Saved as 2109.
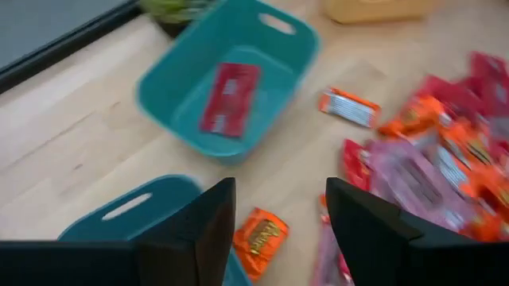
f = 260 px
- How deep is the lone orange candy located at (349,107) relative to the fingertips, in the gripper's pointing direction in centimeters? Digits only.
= 24.5
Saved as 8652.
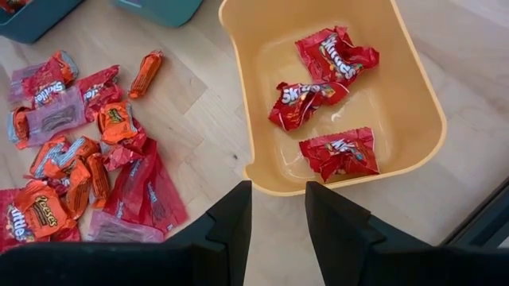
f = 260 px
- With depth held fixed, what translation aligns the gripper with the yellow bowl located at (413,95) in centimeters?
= right: 10.9, up: 2.3
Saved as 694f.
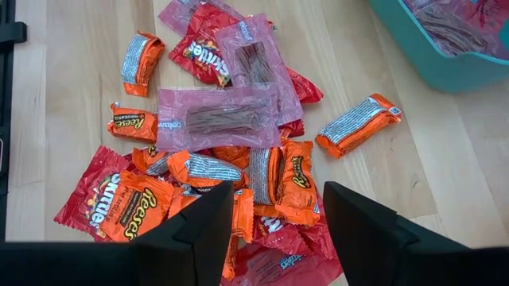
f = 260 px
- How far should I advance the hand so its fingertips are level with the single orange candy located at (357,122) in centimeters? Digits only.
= 12.4
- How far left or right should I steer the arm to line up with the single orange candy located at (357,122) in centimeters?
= right: 7.9
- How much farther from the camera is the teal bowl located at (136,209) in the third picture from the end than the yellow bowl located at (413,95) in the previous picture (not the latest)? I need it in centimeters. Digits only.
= 7.1
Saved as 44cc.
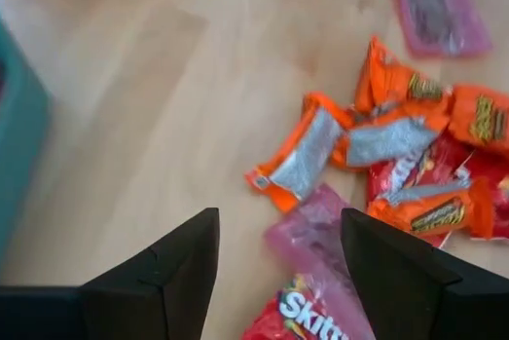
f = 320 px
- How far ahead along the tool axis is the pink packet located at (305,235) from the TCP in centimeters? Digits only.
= 7.1
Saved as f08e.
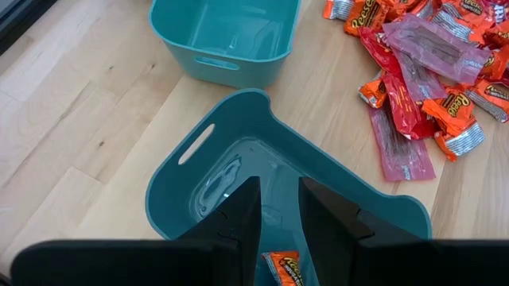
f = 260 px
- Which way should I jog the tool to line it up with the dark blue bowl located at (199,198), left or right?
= left
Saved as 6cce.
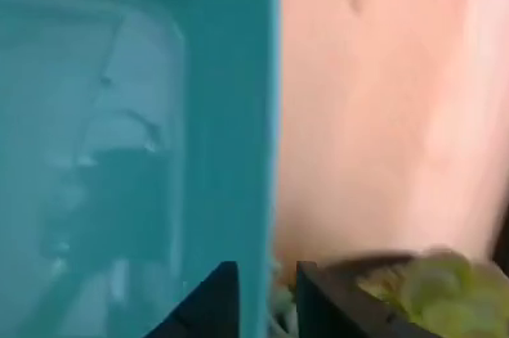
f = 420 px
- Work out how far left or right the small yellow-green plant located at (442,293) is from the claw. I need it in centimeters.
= right: 6.5
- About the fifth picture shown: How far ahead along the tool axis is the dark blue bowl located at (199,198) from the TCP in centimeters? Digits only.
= 13.7
